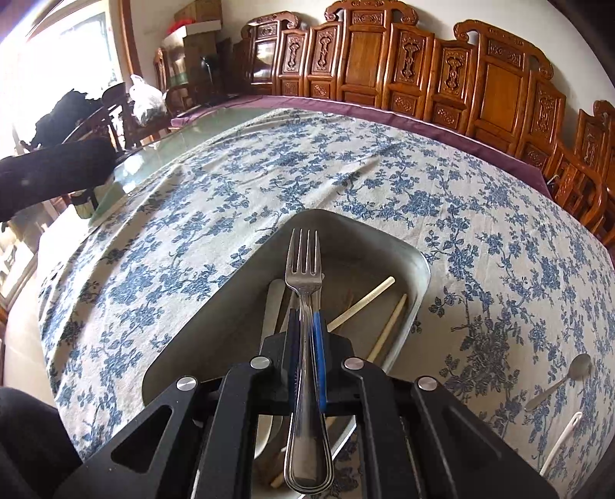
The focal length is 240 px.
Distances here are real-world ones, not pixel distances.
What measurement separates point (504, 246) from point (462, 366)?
0.189 metres

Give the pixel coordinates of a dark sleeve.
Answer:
(50, 173)

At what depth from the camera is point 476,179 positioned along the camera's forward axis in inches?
13.29

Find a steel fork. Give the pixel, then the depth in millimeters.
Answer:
(304, 269), 156 millimeters

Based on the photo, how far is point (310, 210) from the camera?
201mm

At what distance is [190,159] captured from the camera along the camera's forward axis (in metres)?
0.428

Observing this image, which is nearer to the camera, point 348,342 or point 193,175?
point 348,342

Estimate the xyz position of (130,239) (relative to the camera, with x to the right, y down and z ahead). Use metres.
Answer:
(-0.260, -0.029, 0.279)

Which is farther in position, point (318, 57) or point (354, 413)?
point (318, 57)

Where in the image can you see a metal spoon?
[569, 374]

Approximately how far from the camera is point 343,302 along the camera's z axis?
0.666 feet

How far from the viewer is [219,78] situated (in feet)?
4.008

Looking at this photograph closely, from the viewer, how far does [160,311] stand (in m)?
0.206

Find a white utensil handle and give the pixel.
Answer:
[561,441]

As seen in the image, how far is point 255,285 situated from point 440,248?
0.202m

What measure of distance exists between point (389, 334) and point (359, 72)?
4.214 ft

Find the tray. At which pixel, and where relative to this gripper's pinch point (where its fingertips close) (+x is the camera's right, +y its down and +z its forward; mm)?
[231,307], offset (-58, 1, 43)

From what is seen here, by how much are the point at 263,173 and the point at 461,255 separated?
0.999ft

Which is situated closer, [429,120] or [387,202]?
[387,202]

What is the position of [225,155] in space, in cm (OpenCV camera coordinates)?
(-15.8, -20.4, 41.4)

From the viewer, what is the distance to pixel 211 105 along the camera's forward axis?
1202mm

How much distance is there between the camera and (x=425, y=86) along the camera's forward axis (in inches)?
30.68
